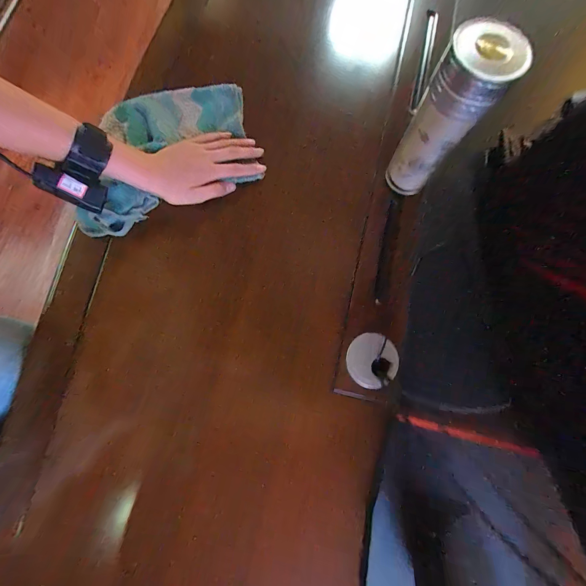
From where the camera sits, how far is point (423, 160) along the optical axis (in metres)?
0.350

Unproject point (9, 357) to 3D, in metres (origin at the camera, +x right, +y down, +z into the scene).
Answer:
(-0.374, 0.086, 0.367)

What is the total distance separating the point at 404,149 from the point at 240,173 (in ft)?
0.728

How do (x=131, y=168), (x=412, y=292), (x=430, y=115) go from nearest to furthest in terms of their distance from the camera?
(x=430, y=115)
(x=131, y=168)
(x=412, y=292)

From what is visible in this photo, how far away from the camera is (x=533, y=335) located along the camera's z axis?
39.6cm

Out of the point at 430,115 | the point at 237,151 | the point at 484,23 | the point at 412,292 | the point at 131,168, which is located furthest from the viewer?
the point at 412,292

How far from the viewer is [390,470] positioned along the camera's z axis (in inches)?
16.66

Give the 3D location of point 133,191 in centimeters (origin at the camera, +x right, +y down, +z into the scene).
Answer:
(-22.1, -14.1, 38.6)

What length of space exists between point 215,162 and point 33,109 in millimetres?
191

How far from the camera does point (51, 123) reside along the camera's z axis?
30.4cm

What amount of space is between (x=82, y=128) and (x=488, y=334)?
614 millimetres

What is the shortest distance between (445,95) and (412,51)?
0.532 meters

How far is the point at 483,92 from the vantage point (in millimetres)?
255

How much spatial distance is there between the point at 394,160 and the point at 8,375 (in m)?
0.589

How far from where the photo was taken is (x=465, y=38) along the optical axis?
0.260 meters

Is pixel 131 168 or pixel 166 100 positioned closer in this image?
pixel 131 168

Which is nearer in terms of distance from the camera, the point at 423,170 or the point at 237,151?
the point at 423,170

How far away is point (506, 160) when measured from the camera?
0.335 meters

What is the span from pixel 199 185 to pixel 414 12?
626mm

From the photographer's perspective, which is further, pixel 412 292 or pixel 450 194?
pixel 412 292

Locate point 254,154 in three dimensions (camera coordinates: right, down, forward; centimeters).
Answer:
(-5.8, -20.6, 41.5)

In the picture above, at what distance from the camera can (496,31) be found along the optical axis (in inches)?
9.88

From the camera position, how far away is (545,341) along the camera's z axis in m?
0.389
